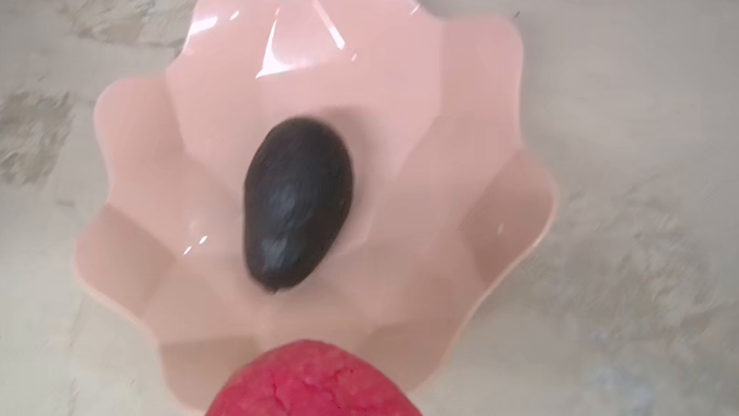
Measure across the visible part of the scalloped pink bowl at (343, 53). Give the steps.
Actual span ≈ 24.4 cm
Opposite edges: (80, 234), (522, 142)
Span in the image = √((522 - 80)² + (234 - 142)²) = 451 px
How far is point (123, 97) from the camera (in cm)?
30.2
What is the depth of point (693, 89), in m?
0.290
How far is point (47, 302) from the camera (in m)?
0.328
